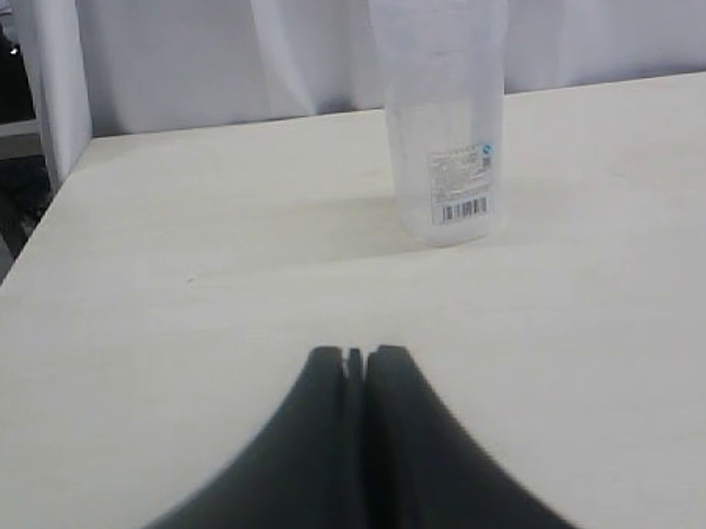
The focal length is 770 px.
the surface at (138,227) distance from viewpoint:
55.3 centimeters
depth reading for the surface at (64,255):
53.4 centimeters
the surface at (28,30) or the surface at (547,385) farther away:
the surface at (28,30)
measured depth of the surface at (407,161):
46.5 centimeters
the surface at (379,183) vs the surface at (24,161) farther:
the surface at (24,161)
